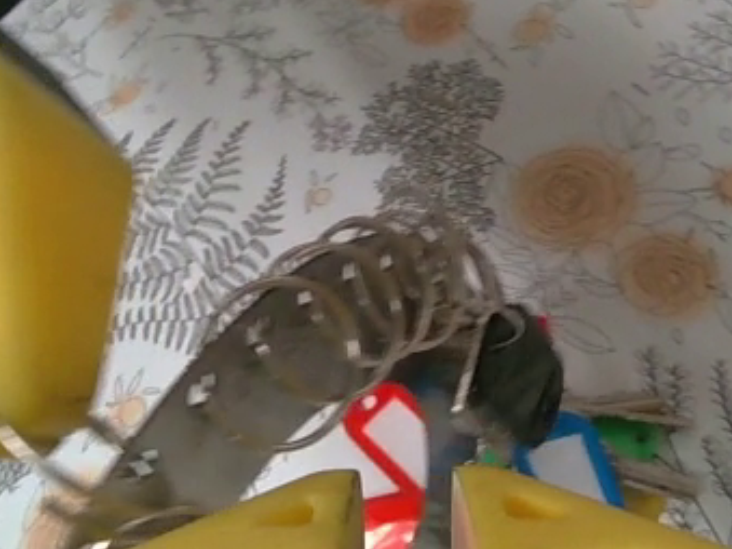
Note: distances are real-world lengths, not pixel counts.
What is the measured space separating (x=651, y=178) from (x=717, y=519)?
10.6 centimetres

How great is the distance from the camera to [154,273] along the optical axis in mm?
325

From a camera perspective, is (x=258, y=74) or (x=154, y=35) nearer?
(x=258, y=74)

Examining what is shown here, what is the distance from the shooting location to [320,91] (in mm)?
339

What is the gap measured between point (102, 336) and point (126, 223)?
16 mm

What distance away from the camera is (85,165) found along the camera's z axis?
0.098 m

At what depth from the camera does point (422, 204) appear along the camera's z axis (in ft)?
0.971

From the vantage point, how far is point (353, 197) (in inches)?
12.15

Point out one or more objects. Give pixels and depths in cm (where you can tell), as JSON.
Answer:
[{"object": "red tag", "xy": [391, 452], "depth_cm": 25.7}, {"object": "blue tag", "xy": [575, 459]}]

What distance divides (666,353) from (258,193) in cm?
16.1

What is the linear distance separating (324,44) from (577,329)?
16.9 centimetres

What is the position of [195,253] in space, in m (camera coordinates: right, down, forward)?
(-0.064, -0.008, 0.322)

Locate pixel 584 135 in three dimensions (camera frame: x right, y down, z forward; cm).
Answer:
(7.5, -4.8, 28.5)

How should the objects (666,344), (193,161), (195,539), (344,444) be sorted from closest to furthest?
1. (195,539)
2. (666,344)
3. (344,444)
4. (193,161)

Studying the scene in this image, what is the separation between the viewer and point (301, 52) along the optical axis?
0.354m

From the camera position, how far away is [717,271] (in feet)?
0.813

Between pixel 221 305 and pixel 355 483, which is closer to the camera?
pixel 355 483

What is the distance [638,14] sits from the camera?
0.988ft
